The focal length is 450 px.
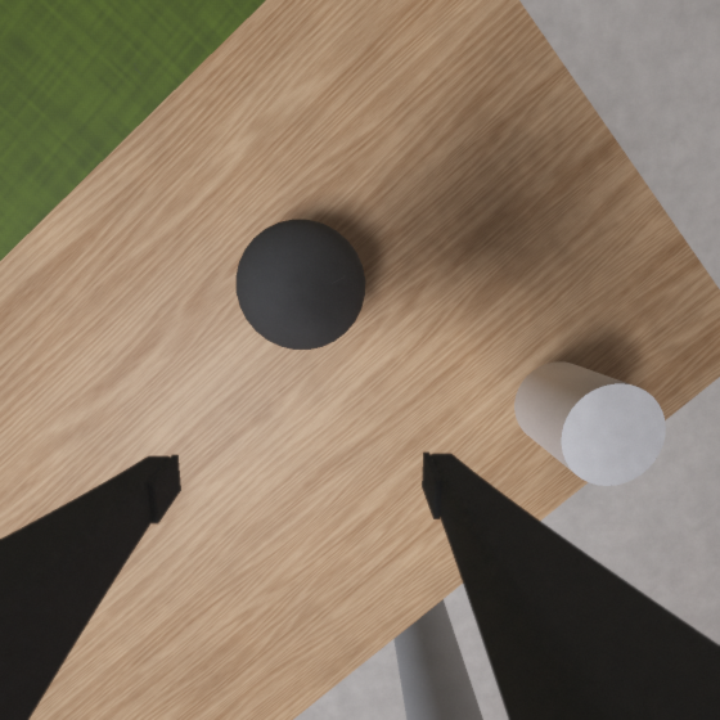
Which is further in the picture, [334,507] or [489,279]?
[334,507]

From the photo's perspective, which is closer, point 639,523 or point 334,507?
point 334,507

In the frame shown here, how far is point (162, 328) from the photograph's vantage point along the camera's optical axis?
0.266 meters

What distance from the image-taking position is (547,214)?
0.266 m

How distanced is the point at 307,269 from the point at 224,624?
0.252 meters

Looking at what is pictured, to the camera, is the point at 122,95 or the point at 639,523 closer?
the point at 122,95

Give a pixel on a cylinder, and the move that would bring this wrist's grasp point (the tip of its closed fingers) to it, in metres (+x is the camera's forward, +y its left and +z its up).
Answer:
[590, 422], offset (0.104, -0.132, -0.001)

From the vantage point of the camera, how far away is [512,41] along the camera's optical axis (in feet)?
0.815

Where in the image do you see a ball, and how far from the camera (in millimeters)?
(300, 284), 200 millimeters

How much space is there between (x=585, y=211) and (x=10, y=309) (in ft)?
1.126

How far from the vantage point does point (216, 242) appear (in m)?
0.259

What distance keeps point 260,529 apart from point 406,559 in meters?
0.100

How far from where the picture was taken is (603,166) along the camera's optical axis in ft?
0.863

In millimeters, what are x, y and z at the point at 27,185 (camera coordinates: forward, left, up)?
(250, 186, 97)

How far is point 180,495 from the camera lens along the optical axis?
0.286m

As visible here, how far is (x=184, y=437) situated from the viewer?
0.279m

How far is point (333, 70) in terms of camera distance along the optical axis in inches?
9.70

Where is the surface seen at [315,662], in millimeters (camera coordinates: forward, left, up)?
(312, 31, -212)

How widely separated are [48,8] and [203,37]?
81 millimetres
